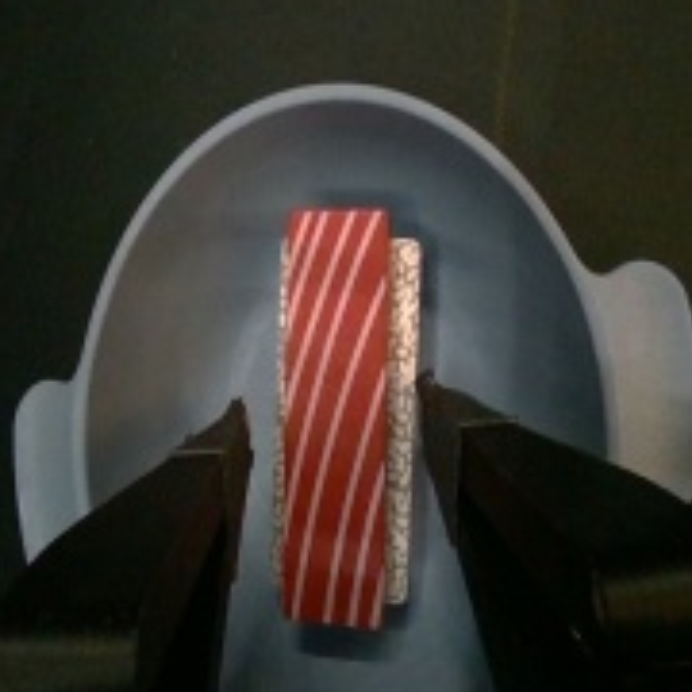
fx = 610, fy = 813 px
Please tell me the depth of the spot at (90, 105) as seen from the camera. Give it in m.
~0.203 m
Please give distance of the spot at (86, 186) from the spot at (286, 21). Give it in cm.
~8.1 cm
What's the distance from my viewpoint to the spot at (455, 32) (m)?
~0.185 m
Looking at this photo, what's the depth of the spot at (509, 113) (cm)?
~18.3 cm
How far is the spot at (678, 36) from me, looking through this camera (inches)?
~6.9 in
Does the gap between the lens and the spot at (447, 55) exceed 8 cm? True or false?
True
